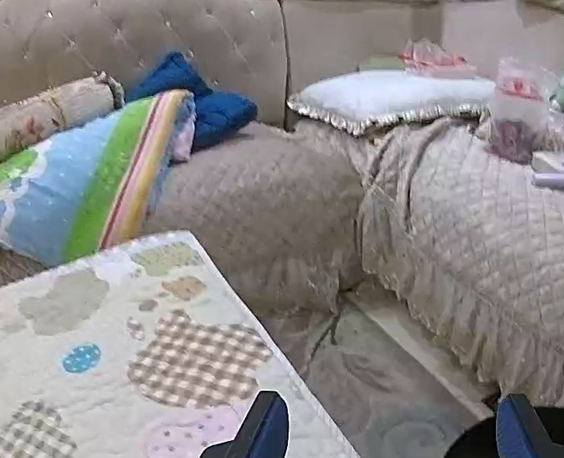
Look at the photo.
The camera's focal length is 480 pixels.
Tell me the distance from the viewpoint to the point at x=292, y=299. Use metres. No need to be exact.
1.25 metres

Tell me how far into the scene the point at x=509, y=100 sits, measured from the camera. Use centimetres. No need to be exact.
109 centimetres

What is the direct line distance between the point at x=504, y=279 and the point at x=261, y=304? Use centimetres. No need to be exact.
63 centimetres

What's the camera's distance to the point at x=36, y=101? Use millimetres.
1098 millimetres

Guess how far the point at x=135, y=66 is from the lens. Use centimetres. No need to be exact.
143 centimetres

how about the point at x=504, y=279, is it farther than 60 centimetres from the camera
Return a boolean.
true

